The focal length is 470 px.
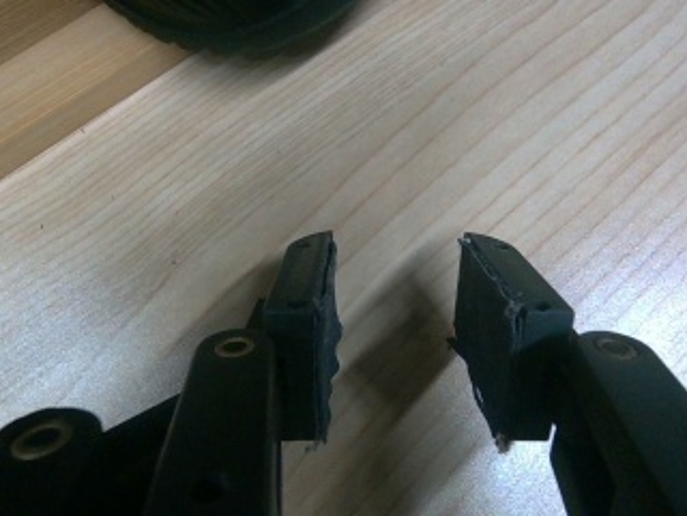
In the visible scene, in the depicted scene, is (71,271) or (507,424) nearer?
(507,424)

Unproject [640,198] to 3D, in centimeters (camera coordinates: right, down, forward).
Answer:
(7.9, -1.6, 12.1)

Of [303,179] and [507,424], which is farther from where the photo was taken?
[303,179]

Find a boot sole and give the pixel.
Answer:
[232, 16]

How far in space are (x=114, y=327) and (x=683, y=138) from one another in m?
0.16

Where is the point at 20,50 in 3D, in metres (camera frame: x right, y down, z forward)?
(-0.088, -0.057, 0.129)

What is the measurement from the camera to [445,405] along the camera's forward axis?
0.358 feet

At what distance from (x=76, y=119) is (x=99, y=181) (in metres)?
0.02

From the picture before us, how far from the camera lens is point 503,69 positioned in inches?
5.13

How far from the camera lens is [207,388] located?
0.207 ft

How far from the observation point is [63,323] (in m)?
0.12

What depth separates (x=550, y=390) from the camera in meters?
0.07

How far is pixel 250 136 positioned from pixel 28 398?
8.4cm

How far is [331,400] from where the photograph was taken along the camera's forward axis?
110 mm

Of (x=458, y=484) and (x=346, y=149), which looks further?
(x=346, y=149)

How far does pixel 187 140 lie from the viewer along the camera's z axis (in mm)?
127

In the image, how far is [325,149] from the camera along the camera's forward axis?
12.5 centimetres

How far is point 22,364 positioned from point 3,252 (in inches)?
1.16
